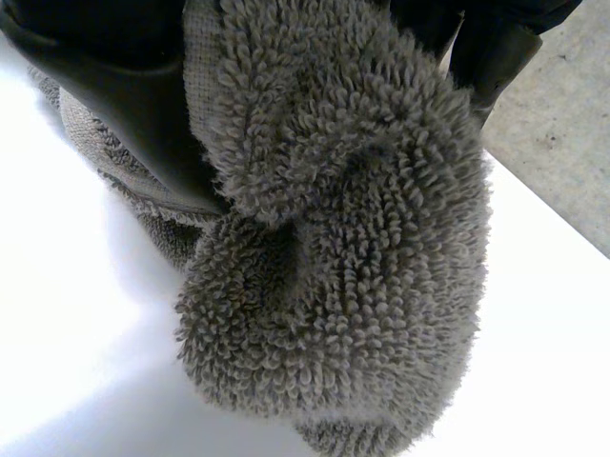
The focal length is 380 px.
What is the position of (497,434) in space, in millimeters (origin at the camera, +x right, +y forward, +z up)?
(120, 229, -129)

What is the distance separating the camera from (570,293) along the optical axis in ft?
1.346

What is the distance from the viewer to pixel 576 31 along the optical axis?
535 millimetres

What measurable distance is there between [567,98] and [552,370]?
17.85 inches

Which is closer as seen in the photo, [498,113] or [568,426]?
[568,426]

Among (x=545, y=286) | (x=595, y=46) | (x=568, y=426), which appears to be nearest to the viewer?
(x=568, y=426)

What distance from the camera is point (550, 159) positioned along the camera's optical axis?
0.589 meters

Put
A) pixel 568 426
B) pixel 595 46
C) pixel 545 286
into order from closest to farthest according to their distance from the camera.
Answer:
1. pixel 568 426
2. pixel 545 286
3. pixel 595 46

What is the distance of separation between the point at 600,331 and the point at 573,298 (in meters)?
0.041

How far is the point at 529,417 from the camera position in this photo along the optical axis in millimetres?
247

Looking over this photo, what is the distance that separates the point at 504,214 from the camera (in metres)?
0.493

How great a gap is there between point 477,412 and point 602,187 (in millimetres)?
495

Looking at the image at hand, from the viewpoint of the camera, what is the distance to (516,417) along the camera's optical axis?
242mm

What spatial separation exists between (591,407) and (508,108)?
1.589ft

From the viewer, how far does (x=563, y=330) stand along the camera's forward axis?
13.52 inches

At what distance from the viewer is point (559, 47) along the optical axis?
552 mm

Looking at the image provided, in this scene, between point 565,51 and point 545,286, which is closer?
point 545,286

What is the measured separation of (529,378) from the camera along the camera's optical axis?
273 millimetres

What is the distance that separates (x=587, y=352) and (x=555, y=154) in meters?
0.364

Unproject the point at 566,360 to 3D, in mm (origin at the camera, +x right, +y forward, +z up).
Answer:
(222, 311, -113)

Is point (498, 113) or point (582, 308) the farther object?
point (498, 113)

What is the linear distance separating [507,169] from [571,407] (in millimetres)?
451

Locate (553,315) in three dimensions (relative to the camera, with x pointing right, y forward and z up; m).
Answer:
(0.240, 0.355, -0.086)
